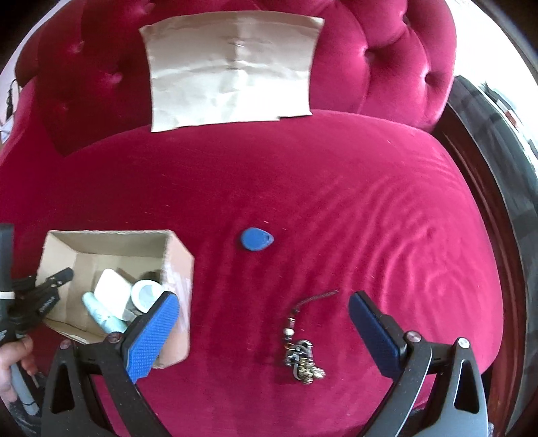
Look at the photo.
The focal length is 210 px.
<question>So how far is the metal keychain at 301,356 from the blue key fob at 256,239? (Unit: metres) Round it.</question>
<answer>0.14 metres</answer>
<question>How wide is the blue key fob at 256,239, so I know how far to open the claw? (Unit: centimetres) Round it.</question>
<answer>3 centimetres</answer>
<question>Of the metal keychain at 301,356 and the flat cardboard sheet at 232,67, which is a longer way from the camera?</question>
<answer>the flat cardboard sheet</answer>
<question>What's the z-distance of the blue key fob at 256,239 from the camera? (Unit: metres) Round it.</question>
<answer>0.23 metres</answer>
